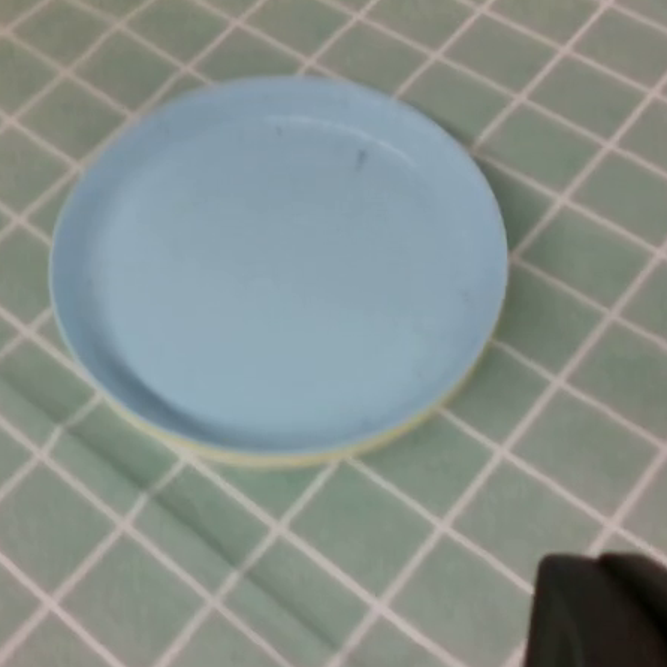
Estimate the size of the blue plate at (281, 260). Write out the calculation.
Actual span: about 19.1 cm
Edge pixels: (50, 272), (507, 272)
Span in pixels = 507 - 50 = 457 px
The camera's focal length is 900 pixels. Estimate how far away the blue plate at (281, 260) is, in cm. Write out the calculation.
Distance = focal length * actual span / span in pixels = 900 * 19.1 / 457 = 37.6 cm
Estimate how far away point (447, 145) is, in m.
0.402
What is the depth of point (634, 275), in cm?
38.8
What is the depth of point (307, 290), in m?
0.389
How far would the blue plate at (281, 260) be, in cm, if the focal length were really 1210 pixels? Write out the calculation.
Distance = focal length * actual span / span in pixels = 1210 * 19.1 / 457 = 50.6 cm
